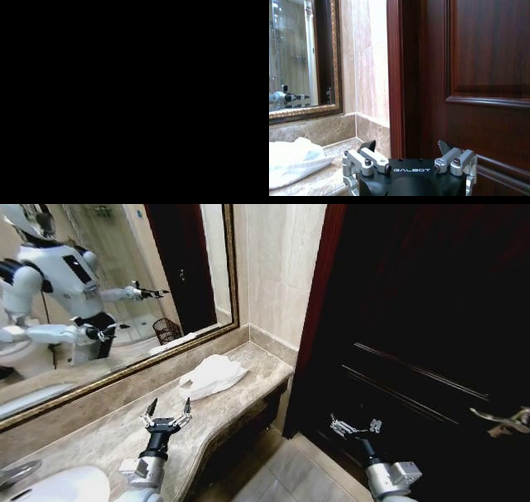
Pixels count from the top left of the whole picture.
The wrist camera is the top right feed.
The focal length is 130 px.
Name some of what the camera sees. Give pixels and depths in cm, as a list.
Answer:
- counter [317, 179]: 48.6 cm

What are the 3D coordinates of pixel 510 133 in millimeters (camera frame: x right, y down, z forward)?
(299, 67, 356)

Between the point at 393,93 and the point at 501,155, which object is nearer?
the point at 501,155

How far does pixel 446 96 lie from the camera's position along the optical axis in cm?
48.9

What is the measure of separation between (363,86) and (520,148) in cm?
70.3

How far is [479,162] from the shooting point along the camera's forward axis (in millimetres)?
417

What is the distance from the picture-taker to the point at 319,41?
161.8 centimetres

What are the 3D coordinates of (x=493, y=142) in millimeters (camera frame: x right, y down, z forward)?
(273, 92, 387)

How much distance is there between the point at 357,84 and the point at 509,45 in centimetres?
74.2

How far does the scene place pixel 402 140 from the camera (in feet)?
1.735

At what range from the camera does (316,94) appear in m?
1.840

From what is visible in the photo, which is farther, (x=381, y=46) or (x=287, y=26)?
(x=287, y=26)

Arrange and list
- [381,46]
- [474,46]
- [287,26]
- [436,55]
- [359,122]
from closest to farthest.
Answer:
[474,46] < [436,55] < [381,46] < [359,122] < [287,26]

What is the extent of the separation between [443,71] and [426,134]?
20.8cm

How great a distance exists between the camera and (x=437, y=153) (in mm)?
531

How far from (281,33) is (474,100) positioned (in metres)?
2.288

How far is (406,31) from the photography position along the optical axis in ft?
1.691

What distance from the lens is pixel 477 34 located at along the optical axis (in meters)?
0.405
